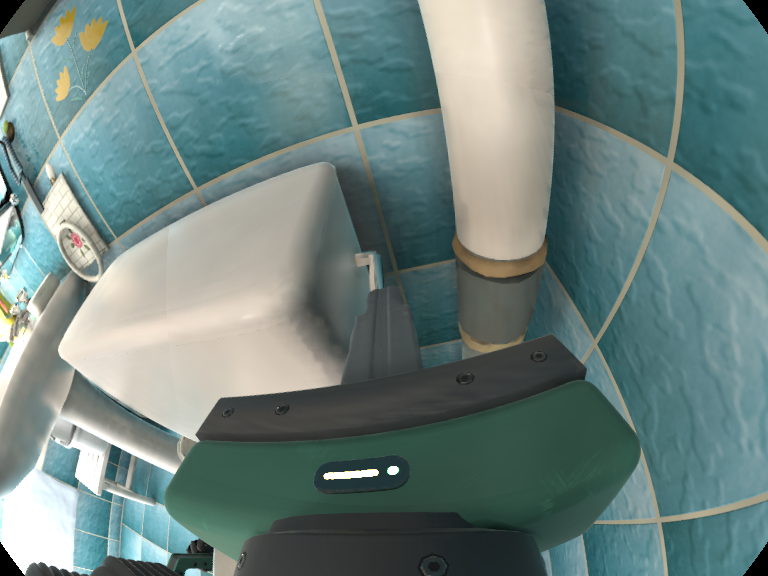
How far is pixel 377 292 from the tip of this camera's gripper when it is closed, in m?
0.016

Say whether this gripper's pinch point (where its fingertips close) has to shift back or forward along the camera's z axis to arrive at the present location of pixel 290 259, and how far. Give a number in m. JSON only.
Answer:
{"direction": "back", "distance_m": 0.055}

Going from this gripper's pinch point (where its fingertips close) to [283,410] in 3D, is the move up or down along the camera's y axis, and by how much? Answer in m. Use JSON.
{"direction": "down", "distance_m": 0.023}

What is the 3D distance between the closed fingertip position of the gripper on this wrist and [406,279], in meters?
0.203

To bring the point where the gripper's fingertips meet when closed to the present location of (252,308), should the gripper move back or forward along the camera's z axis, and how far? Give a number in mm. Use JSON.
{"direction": "back", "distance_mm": 69}

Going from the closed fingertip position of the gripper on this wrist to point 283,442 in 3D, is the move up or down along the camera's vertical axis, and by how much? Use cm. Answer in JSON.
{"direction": "down", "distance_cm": 2.7}

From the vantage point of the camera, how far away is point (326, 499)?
0.040 meters

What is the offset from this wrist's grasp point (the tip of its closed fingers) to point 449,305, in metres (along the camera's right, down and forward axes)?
(0.101, 0.017, 0.244)

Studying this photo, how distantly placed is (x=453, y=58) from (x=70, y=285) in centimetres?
68.2

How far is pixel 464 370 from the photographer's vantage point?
0.068 meters

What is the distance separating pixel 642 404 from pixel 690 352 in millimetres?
78

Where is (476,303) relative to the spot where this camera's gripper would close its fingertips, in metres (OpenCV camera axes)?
(0.097, 0.006, 0.101)

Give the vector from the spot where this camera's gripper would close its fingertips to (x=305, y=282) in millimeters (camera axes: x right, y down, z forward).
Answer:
(-39, -13, -59)

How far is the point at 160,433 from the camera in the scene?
24.26 inches

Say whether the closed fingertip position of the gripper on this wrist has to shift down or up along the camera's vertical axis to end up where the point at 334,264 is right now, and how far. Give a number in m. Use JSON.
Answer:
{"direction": "up", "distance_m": 0.026}

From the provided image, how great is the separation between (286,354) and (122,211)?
1.202 feet

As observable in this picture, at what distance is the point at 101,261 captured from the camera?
0.925 feet

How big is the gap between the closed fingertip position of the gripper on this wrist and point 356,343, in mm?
69

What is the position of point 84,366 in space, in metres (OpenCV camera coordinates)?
(-0.324, 0.085, 0.164)

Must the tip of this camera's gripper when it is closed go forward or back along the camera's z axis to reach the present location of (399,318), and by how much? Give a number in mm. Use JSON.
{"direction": "back", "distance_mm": 54}
